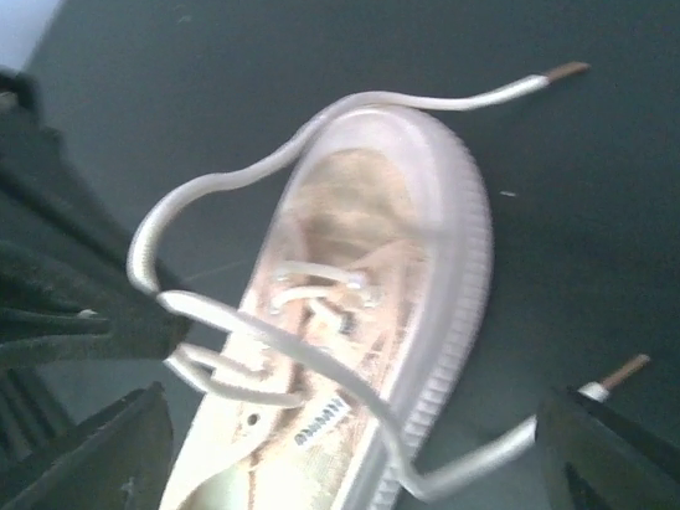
- how far r the fingers from the sneaker seen at x=354, y=323
- 3.7 inches
